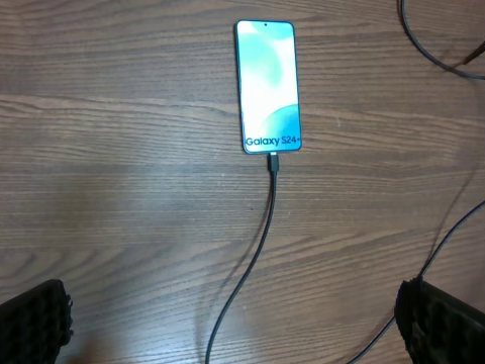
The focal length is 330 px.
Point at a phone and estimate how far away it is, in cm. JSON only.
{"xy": [267, 50], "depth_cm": 39.3}
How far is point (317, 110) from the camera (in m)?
0.421
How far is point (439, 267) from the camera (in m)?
0.478
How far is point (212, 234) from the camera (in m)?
0.387
